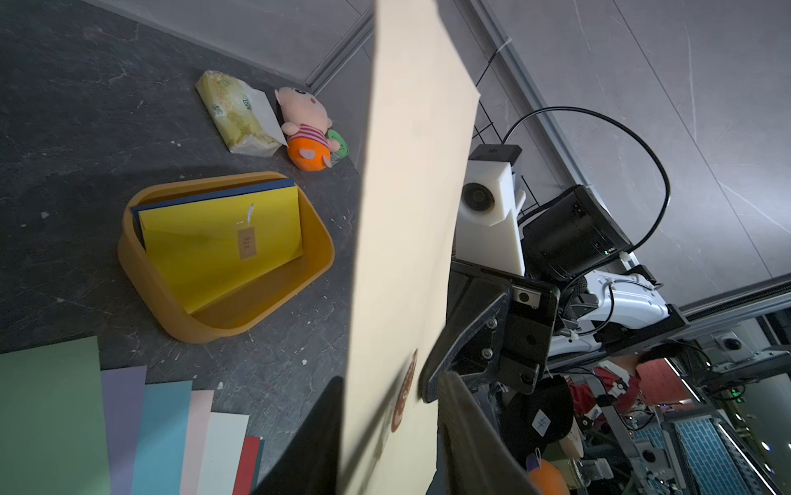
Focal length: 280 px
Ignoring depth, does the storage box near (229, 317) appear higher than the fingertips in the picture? yes
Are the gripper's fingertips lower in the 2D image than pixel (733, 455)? no
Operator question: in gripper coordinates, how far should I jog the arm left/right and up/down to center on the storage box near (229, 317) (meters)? left: 0.193 m, down: 0.135 m
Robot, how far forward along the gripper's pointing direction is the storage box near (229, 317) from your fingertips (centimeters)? around 18.6 cm
